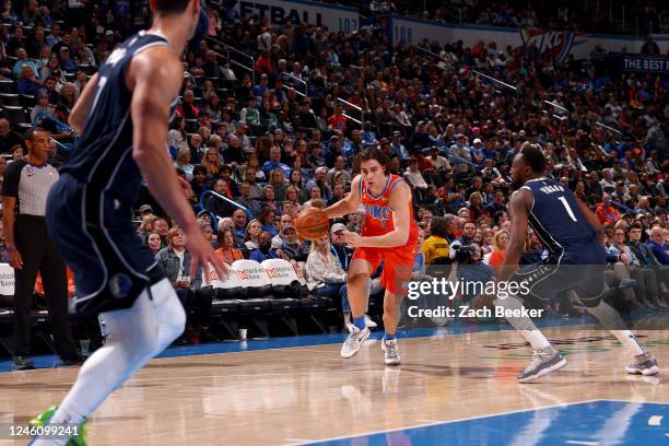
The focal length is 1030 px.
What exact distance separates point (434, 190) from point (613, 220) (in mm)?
4018

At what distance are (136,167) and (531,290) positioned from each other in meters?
4.86

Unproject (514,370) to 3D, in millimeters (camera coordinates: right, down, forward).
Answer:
(1530, 1251, 8727)

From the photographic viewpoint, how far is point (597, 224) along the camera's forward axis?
7.86 metres

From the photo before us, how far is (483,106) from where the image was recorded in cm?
2538

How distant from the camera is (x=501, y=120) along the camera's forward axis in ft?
82.0

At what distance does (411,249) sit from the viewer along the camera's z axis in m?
9.57

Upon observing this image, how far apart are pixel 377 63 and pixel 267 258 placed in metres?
12.6

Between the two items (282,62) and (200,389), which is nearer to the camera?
(200,389)

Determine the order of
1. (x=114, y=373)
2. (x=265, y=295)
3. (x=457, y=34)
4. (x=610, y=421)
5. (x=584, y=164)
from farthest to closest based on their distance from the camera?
(x=457, y=34) > (x=584, y=164) > (x=265, y=295) > (x=610, y=421) > (x=114, y=373)

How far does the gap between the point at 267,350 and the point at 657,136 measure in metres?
20.6

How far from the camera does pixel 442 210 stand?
17.9 m

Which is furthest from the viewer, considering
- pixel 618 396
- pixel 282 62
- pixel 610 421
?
pixel 282 62

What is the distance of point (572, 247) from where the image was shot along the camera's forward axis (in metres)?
7.80

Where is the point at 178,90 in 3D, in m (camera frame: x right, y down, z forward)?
(-0.55, -0.47, 3.65)

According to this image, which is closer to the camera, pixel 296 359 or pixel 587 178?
pixel 296 359

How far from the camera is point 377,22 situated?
1070 inches

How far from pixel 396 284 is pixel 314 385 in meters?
1.89

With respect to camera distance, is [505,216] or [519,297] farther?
[505,216]

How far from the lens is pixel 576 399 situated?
680cm

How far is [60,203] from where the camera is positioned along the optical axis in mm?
3736

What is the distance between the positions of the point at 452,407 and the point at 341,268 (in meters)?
6.71

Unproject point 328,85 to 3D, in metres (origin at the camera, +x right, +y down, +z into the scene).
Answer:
(-0.13, -2.91, 21.75)
